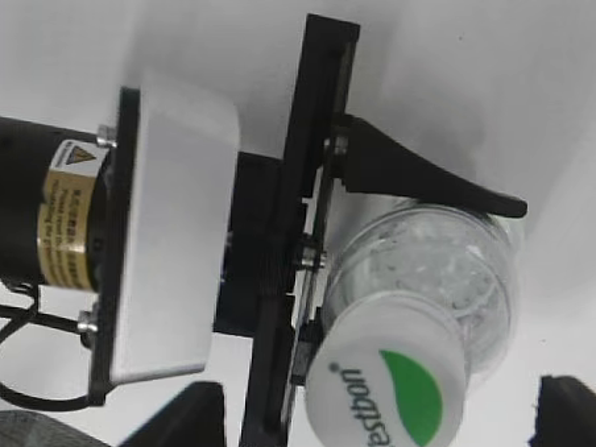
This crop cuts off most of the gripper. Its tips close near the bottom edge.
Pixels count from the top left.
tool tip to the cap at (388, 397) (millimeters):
7
